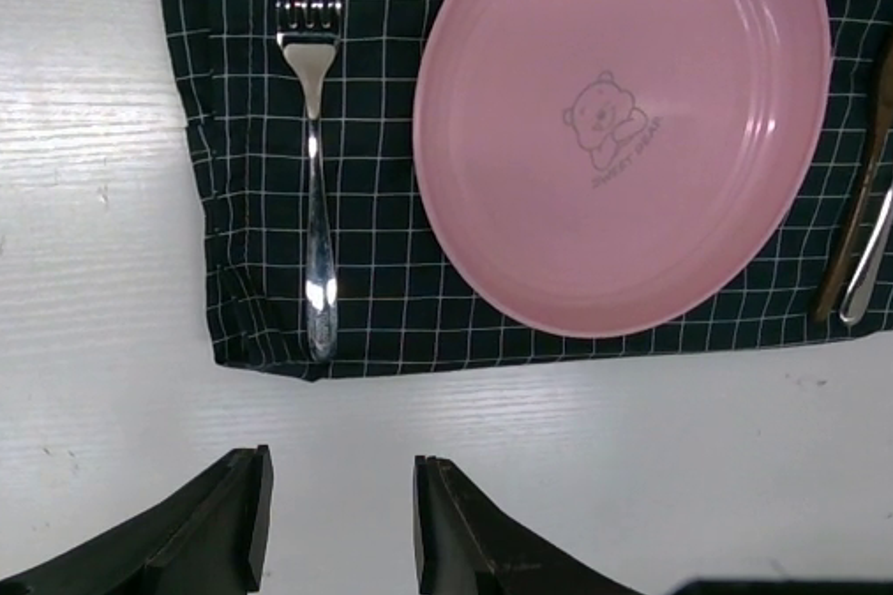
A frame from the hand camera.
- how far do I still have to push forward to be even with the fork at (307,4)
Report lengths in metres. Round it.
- About 0.22 m
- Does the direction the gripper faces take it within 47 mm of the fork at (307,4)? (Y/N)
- Y
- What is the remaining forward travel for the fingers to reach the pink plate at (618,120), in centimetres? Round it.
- About 23 cm
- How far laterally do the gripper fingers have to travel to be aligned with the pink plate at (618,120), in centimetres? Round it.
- Right by 12 cm
